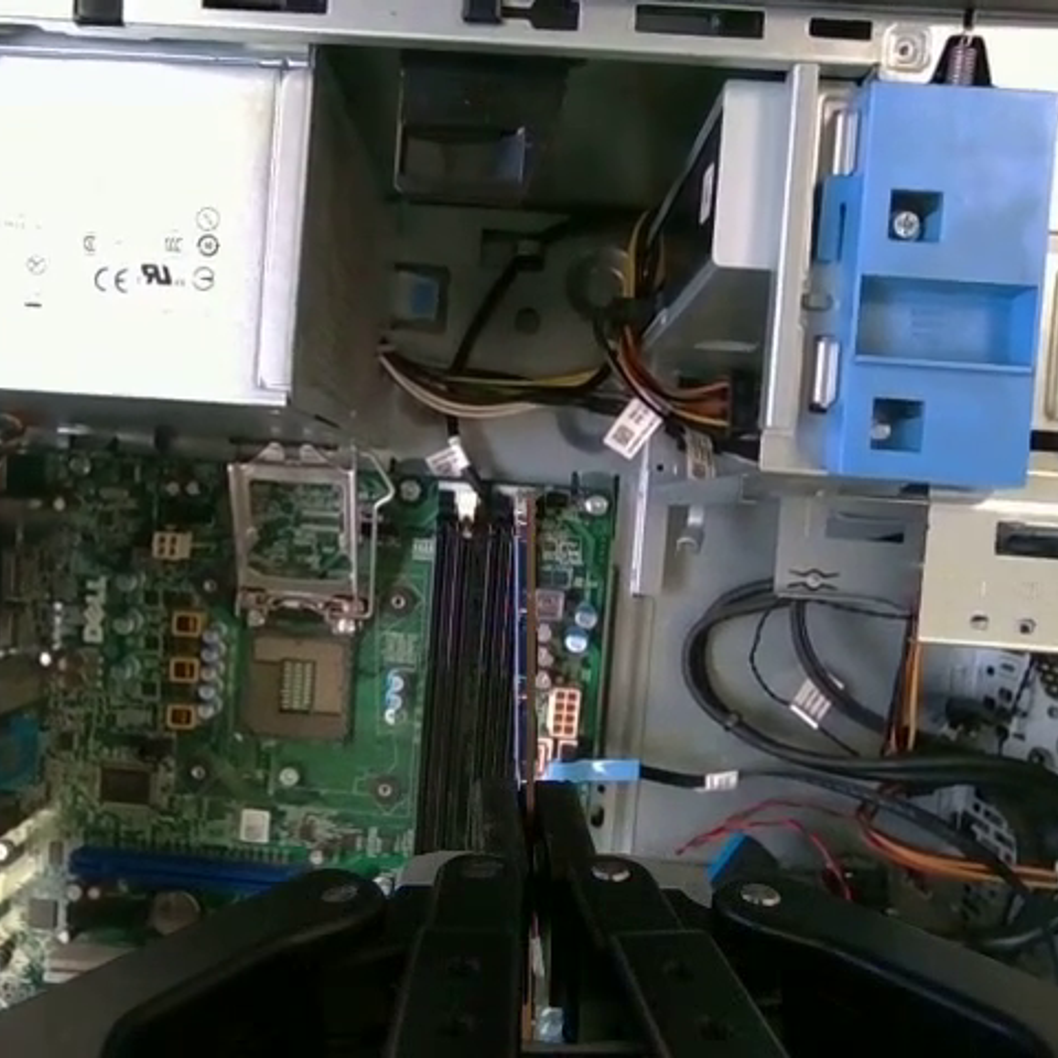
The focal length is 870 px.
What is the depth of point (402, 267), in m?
0.344
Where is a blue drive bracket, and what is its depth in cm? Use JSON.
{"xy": [929, 274], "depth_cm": 17.7}
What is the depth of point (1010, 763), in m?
0.287
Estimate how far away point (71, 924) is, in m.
0.348
